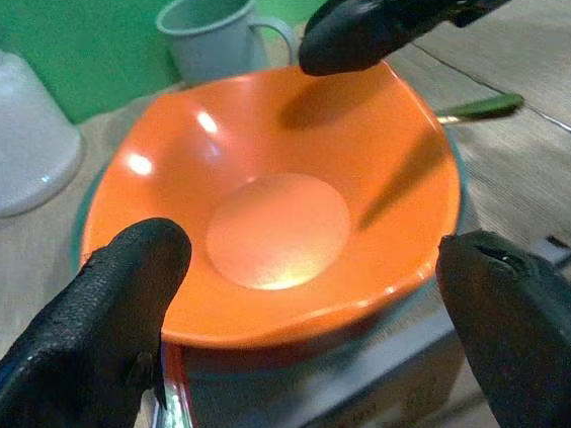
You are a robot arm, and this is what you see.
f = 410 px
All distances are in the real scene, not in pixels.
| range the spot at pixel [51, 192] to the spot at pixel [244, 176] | 173 mm |
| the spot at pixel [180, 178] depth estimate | 263 mm |
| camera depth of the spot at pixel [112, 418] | 66 mm |
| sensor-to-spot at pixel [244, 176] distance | 278 mm |
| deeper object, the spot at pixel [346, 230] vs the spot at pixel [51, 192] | the spot at pixel [51, 192] |
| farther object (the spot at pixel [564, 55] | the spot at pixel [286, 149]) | the spot at pixel [564, 55] |
